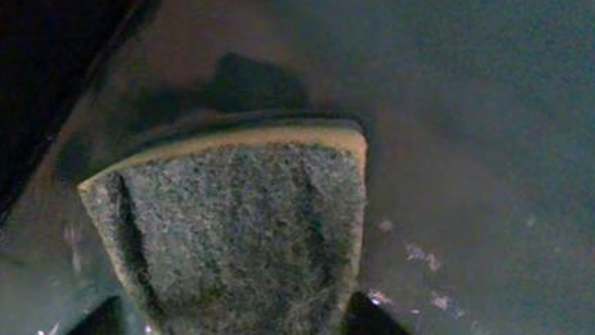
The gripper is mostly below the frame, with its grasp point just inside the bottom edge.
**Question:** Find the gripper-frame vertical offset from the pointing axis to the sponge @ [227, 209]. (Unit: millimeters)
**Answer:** Up: 28 millimetres

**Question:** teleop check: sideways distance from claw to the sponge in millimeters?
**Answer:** Left: 1 millimetre

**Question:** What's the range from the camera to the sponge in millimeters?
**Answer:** Approx. 83 millimetres

